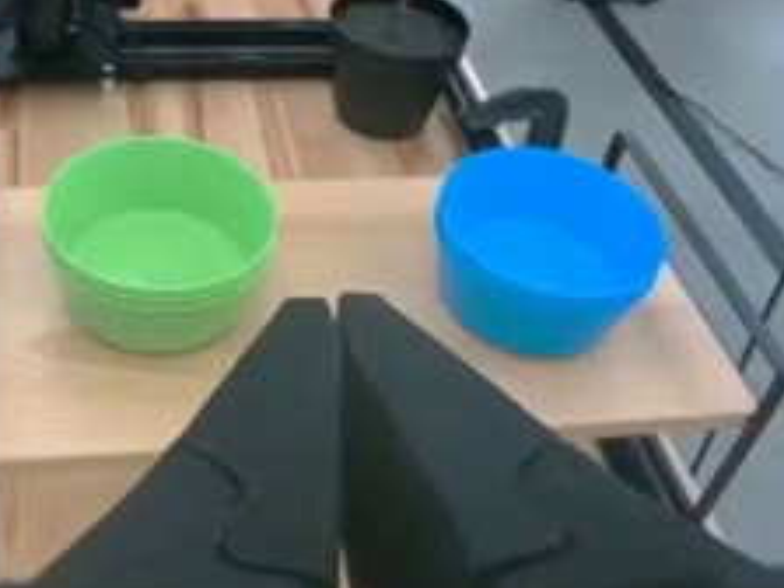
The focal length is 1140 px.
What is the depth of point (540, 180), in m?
0.633
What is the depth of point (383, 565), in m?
0.083
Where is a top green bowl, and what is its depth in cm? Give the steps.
Location: (155, 201)
Endpoints: (43, 218), (274, 218)
Size in the image = 274 - 43 = 231 px
Actual size ≈ 12.1 cm
Distance from the camera = focal length * actual size / size in the image = 1140 * 12.1 / 231 = 59.7 cm
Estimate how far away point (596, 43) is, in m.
2.738
